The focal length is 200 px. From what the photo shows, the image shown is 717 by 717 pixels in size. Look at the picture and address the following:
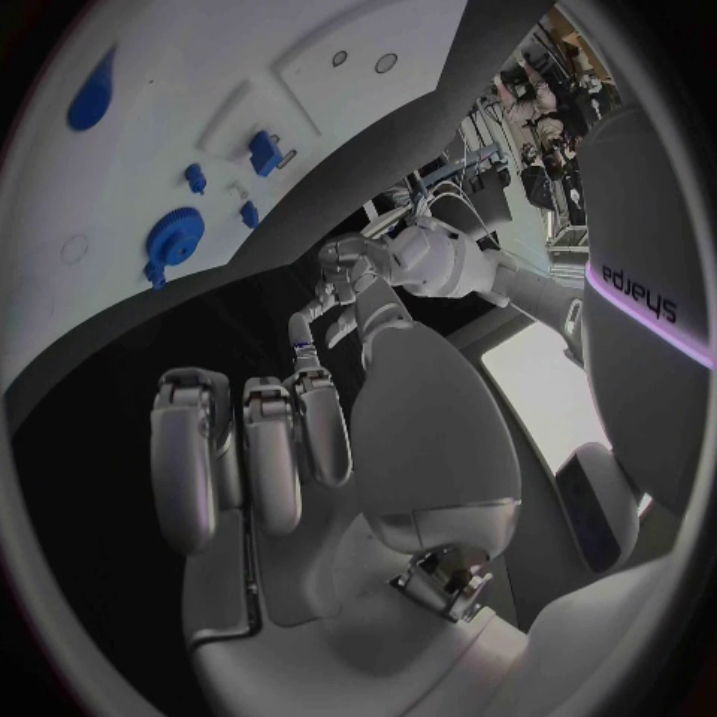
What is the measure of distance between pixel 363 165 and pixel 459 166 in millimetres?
1071

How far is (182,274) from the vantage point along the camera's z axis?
0.208m

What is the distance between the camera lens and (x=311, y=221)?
0.443 m

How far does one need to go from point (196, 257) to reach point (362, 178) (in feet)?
1.122

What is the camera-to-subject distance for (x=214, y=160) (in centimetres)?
10.7

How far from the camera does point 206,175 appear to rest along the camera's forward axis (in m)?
0.114

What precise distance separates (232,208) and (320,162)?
133mm

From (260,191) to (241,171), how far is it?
5.7cm

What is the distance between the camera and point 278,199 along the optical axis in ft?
0.786

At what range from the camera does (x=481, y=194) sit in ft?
3.311

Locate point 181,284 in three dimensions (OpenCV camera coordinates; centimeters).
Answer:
(-26.3, -9.0, 23.5)

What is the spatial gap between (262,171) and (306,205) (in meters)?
0.252

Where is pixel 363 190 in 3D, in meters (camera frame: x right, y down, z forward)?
(0.027, -0.341, 0.446)

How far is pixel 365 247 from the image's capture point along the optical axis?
0.232m

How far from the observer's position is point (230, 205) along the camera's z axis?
175mm

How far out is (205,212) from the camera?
0.498 ft

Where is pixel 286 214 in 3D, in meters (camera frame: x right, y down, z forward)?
(-0.121, -0.208, 0.317)

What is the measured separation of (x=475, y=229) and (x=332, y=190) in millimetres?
1181
